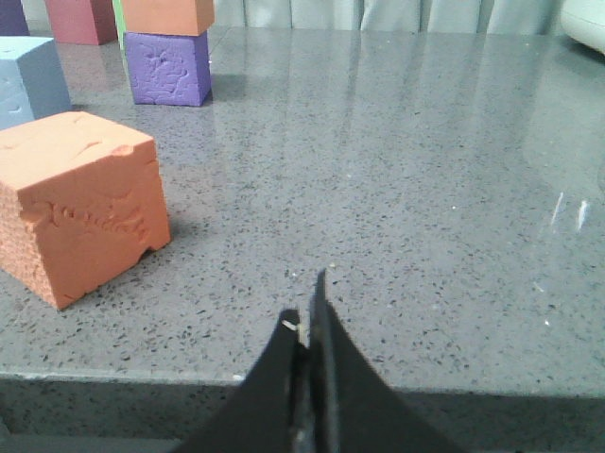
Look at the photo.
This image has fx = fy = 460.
Please report the left/right offset of the blue block @ (34, 93) from the gripper. (Unit: centimeters) Count right as positive.
-19.8
fingertips to the large orange cube @ (181, 18), full move in tool frame pls
(Unit: centimeters) Positive means right and up and forward.
[-9.9, +8.7, +30.6]
The blue block @ (34, 93) relative to the end effector axis, up/down, as seen from the wrist camera? (Unit: centimeters) Positive means up.
+3.4
